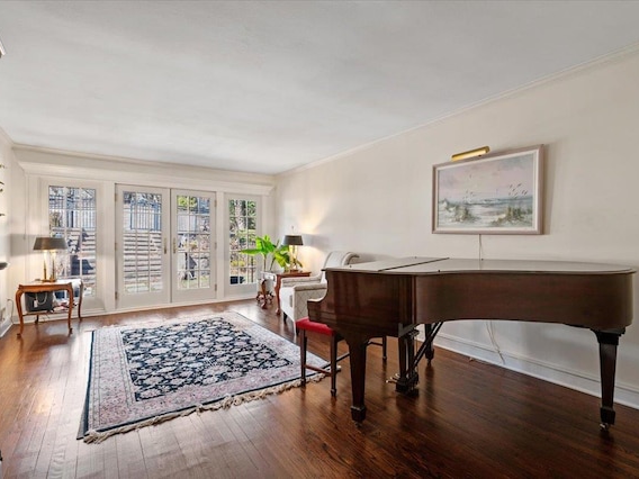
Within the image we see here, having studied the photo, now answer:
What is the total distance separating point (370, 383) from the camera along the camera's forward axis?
2782 millimetres

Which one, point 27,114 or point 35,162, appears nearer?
point 27,114

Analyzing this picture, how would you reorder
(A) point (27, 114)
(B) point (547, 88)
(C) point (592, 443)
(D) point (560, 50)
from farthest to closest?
(A) point (27, 114) → (B) point (547, 88) → (D) point (560, 50) → (C) point (592, 443)

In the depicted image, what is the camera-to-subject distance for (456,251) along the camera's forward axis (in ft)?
11.4

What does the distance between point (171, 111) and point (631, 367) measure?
4328 millimetres

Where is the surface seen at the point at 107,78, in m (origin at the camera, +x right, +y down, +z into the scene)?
(-1.65, -1.26, 2.72)

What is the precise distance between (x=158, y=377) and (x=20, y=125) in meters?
3.28

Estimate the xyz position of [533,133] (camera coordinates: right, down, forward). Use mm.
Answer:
(1782, -885, 2903)

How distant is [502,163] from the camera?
3.08 meters

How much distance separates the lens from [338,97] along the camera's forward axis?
10.2 feet

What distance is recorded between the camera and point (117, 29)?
2103mm

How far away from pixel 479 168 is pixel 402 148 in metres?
1.08

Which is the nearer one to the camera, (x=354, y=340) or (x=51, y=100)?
(x=354, y=340)

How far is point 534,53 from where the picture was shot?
2391 mm

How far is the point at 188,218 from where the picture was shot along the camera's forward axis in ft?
19.7

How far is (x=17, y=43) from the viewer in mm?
2241

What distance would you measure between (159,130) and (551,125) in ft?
12.9

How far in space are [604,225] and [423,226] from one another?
1592mm

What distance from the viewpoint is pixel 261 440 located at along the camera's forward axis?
202 cm

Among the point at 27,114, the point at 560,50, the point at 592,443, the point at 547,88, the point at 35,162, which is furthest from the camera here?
the point at 35,162

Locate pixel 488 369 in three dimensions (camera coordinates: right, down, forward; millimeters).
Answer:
(1481, 1137, 3053)

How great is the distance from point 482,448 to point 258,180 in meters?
5.61
